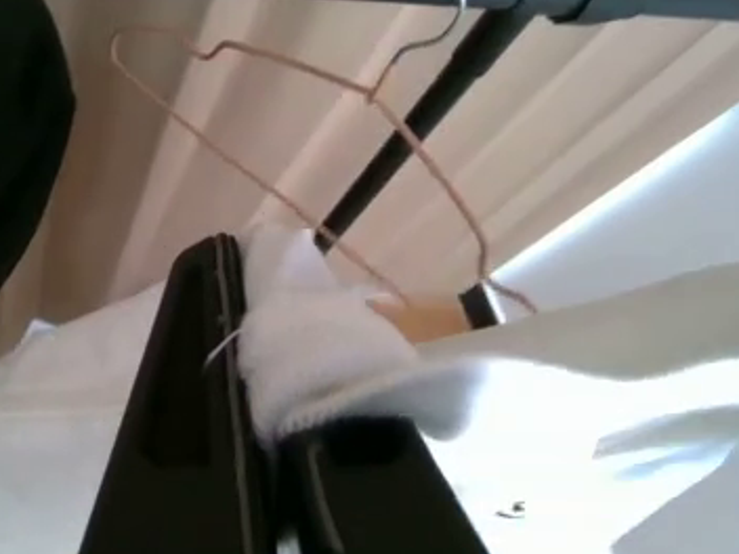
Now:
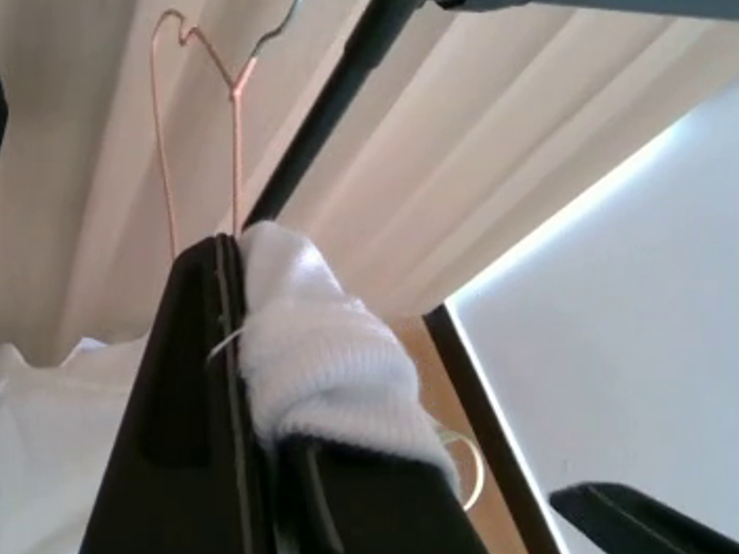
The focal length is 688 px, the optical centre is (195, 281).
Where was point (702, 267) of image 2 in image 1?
out of view
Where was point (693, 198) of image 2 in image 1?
out of view
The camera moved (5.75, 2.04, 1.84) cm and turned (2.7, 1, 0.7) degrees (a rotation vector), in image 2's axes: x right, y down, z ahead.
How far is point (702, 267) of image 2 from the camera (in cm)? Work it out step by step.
Same point in image 1: out of view, so can't triangulate
Depth ≈ 115.1 cm
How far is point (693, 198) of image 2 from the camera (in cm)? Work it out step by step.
Same point in image 1: out of view, so can't triangulate
Depth ≈ 115.5 cm
